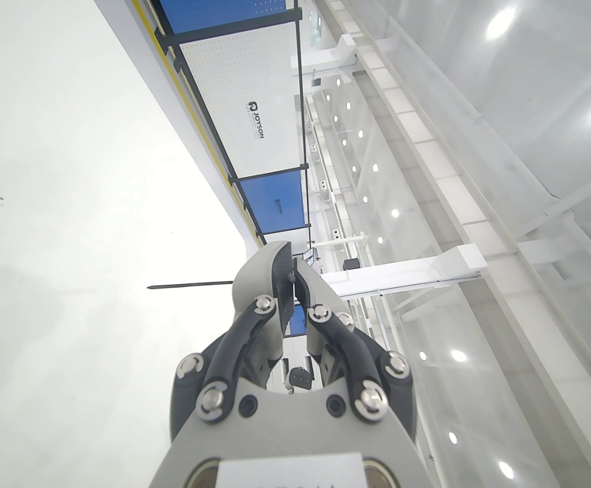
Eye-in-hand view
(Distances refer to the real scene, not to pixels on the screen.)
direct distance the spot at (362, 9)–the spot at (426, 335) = 7.58 m.
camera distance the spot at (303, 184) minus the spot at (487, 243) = -0.54 m.
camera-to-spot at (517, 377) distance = 2.56 m.
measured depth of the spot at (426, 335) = 3.95 m.
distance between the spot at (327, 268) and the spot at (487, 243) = 2.79 m.
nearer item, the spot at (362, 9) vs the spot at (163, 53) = The spot at (163, 53).
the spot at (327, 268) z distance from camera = 4.89 m.
